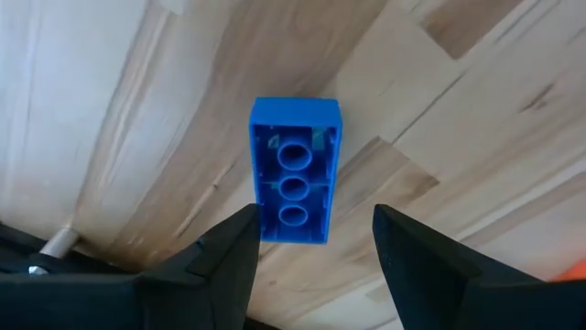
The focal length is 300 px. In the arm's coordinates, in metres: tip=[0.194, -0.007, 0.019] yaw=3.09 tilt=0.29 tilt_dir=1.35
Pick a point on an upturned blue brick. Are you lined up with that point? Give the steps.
Upturned blue brick: at (295, 171)
Spot straight below the gripper: (321, 192)
Offset right in the picture ≈ -0.011 m
Offset up in the picture ≈ 0.010 m
Picture right, in the arm's axes = (cos(yaw), sin(yaw)) = (cos(3.09), sin(3.09)) = (-0.999, 0.052)
Picture up, in the arm's axes = (-sin(yaw), cos(yaw)) = (-0.052, -0.999)
Move = offset right × picture right + offset up × picture up = -0.011 × (-0.999, 0.052) + 0.010 × (-0.052, -0.999) = (0.010, -0.011) m
New position = tip + move = (0.194, -0.007) + (0.010, -0.011) = (0.204, -0.018) m
Length of the move = √(0.010² + (-0.011)²) = 0.015 m
Lined up (within 0.02 m)? 0.015 < 0.02, so yes
